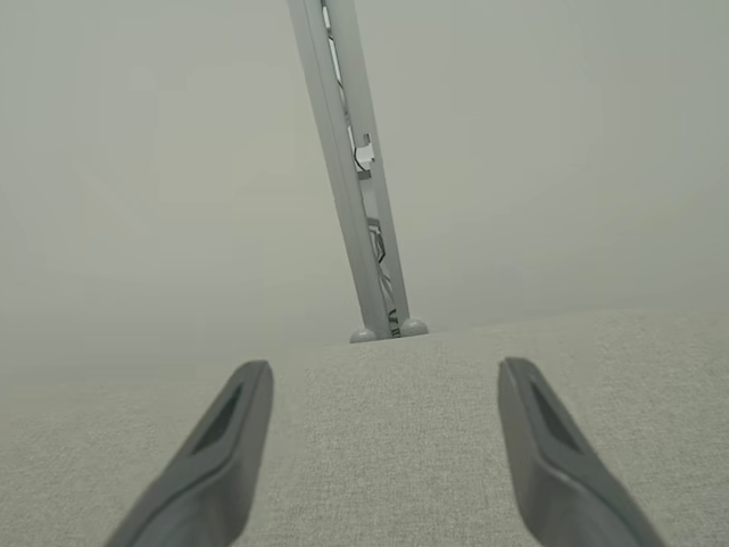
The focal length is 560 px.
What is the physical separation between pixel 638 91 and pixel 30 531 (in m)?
0.722

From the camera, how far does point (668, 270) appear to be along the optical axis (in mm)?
735

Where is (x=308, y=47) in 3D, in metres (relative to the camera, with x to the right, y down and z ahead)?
(-0.065, -0.265, 0.687)

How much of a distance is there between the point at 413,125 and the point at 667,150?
0.309 metres

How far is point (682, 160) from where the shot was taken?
68.5 cm

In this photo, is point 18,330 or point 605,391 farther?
point 18,330

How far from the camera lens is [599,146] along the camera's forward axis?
0.691m

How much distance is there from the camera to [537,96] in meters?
0.681

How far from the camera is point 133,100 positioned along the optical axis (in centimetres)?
72.4

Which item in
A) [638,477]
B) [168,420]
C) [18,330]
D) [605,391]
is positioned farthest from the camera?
[18,330]

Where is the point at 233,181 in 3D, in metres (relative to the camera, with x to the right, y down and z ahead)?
(-0.170, -0.119, 0.749)

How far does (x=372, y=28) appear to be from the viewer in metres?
0.678

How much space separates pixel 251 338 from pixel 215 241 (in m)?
0.152

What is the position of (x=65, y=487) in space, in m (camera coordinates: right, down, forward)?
(-0.198, 0.141, 0.362)

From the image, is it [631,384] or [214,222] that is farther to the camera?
[214,222]

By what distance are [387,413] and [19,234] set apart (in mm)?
674

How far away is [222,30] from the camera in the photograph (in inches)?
27.06

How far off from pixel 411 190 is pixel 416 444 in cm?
45.7

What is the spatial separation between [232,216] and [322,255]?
5.11 inches

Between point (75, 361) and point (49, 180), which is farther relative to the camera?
point (75, 361)

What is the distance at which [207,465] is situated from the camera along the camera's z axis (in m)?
0.080

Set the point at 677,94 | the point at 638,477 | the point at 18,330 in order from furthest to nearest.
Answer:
the point at 18,330
the point at 677,94
the point at 638,477

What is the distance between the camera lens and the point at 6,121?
2.452 feet
